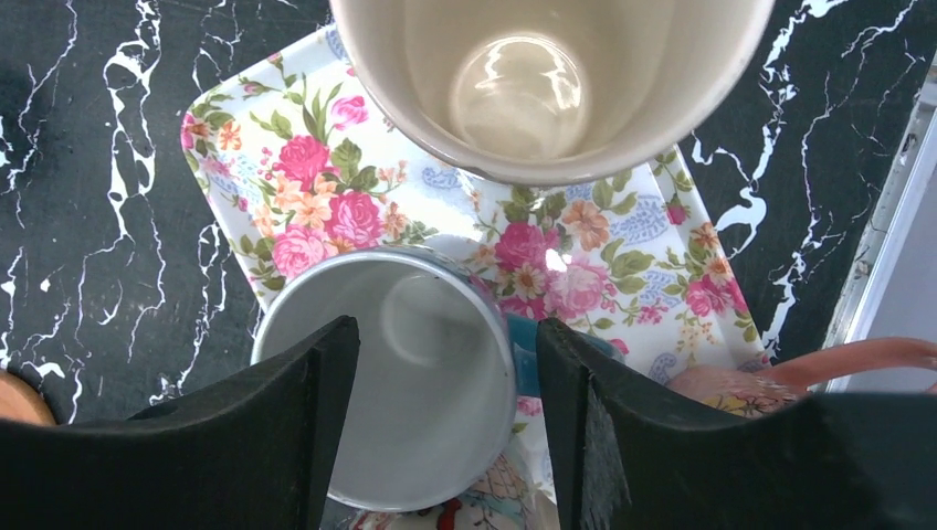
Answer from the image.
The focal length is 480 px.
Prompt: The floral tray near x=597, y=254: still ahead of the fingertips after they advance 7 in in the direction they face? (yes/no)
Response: no

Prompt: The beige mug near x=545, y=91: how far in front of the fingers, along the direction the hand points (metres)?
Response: Roughly 0.126 m.

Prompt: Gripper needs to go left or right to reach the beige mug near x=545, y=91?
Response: Right, judging by the image.

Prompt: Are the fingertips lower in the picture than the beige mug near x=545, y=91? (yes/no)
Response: Yes.

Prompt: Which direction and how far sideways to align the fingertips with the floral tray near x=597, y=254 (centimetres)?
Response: From here, 7.2 cm right.

